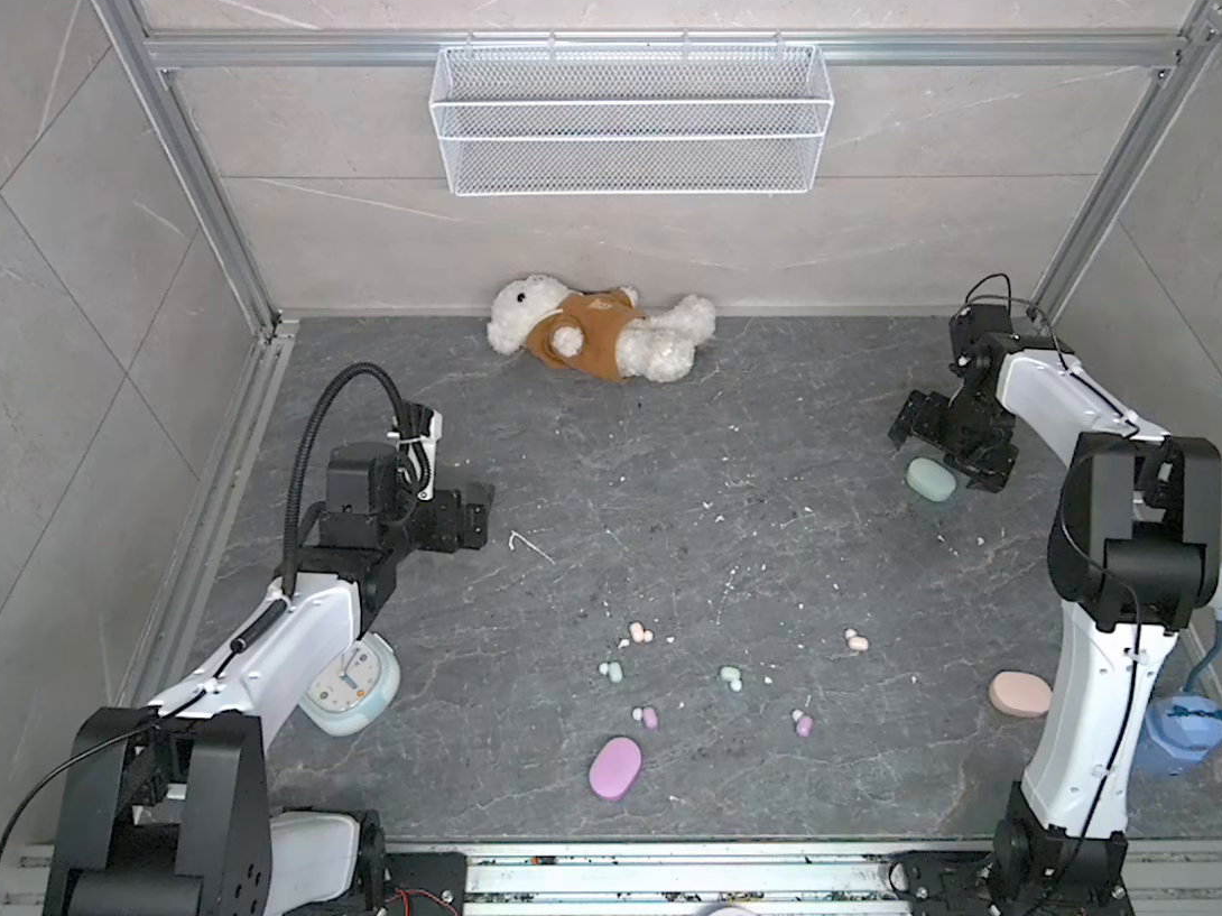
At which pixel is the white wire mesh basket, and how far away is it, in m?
(545, 130), 0.958 m
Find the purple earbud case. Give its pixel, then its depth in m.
(617, 765), 0.808 m
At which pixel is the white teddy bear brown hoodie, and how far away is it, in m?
(604, 330), 1.092 m
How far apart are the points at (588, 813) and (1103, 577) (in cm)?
51.7
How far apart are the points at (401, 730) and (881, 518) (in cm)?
60.9
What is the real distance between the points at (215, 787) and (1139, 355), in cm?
112.4
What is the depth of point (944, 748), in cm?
84.3
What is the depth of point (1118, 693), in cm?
60.7
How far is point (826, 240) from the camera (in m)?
1.170
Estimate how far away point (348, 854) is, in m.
0.634
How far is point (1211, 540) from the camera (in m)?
0.576
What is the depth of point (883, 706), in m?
0.868
